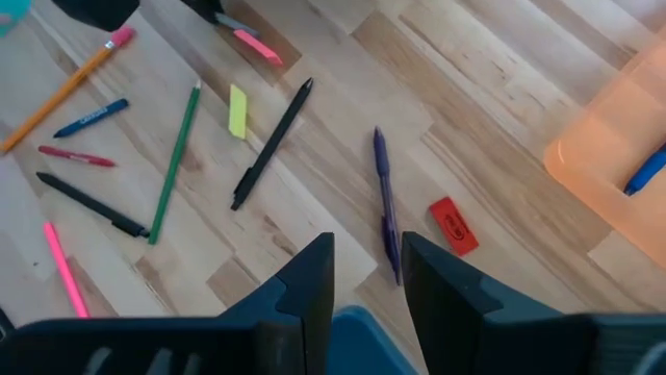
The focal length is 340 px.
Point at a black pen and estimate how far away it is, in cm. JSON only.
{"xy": [253, 172], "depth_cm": 32.0}
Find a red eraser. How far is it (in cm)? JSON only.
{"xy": [459, 234], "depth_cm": 28.9}
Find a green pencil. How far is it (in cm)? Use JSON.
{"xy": [181, 142], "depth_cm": 33.3}
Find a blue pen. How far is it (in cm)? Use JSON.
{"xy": [119, 104], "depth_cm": 34.4}
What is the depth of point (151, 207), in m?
0.33
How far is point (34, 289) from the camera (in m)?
0.34
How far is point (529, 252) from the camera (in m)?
0.29
